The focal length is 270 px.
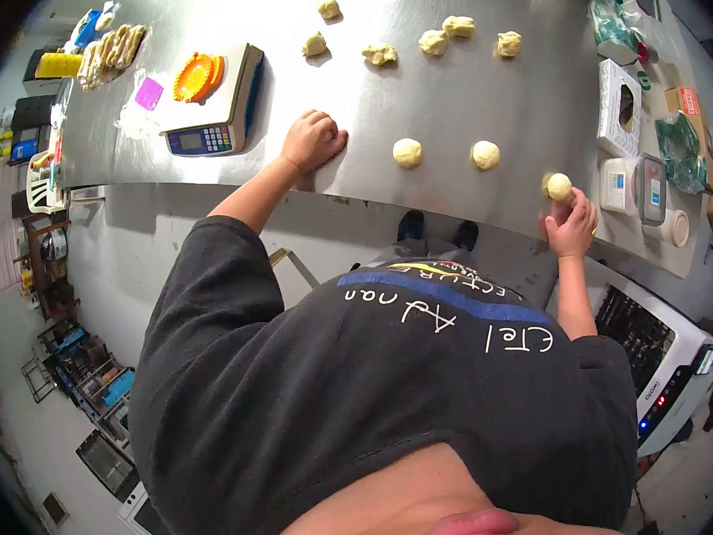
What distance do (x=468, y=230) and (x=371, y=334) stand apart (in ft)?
3.731

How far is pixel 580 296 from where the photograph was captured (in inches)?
13.02

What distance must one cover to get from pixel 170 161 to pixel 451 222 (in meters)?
1.083

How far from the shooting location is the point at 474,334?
0.187m

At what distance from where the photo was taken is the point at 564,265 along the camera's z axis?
0.370 m

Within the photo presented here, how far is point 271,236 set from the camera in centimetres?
139.5

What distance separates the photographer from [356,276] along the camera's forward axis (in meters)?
0.205

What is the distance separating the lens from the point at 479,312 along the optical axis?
0.196 meters

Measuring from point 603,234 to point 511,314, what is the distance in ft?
1.558

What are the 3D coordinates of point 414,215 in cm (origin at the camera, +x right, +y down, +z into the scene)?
(28.3, -25.7, 131.4)

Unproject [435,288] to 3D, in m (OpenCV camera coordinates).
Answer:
(0.059, 0.016, 0.199)

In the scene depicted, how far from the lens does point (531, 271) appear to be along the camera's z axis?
121.2 centimetres

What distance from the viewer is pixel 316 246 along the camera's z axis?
4.373ft

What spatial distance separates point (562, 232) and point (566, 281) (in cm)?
8.4

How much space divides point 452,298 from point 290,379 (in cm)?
12.9

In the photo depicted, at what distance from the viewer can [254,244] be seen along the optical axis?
329 millimetres

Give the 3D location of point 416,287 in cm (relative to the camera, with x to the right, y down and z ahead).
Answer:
(4.4, 1.5, 19.5)
